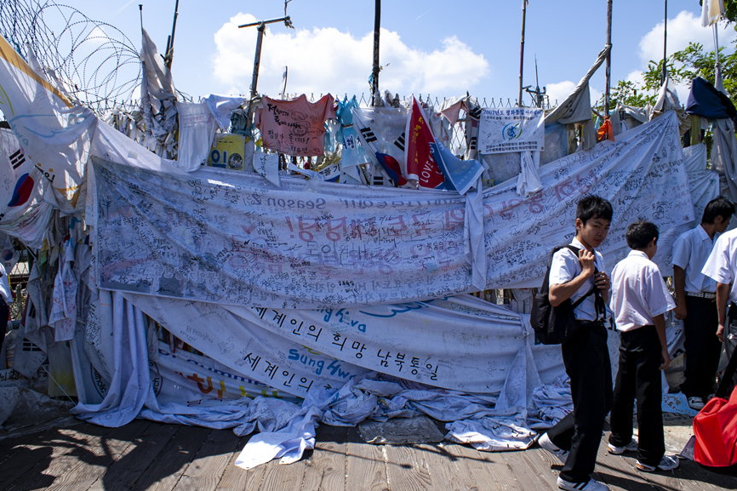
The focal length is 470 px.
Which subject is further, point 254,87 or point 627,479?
point 254,87

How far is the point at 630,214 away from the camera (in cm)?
455

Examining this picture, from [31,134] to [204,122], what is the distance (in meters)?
1.34

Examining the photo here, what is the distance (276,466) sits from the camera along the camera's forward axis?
323 centimetres

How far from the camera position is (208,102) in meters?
4.26

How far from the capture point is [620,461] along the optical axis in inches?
129

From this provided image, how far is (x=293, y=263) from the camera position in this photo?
4.19 metres

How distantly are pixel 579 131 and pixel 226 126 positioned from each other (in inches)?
134

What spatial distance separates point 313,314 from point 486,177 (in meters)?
2.09

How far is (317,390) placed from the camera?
4.24 metres

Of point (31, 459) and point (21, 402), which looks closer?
point (31, 459)

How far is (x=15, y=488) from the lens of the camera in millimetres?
2961

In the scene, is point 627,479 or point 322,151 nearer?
point 627,479

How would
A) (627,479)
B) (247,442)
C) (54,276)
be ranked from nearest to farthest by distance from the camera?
(627,479) → (247,442) → (54,276)

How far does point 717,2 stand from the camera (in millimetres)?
4925

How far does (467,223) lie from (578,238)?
1499 millimetres

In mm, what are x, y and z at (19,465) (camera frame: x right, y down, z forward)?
(-2404, 1515, 3255)

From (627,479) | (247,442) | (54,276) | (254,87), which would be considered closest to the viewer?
(627,479)

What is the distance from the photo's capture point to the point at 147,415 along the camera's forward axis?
397cm

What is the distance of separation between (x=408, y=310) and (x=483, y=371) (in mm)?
919

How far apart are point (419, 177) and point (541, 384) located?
2235mm

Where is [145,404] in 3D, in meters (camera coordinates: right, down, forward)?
(-1.93, 1.38, 4.09)

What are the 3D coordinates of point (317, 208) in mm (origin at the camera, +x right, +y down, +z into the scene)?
(-454, -329, 4224)
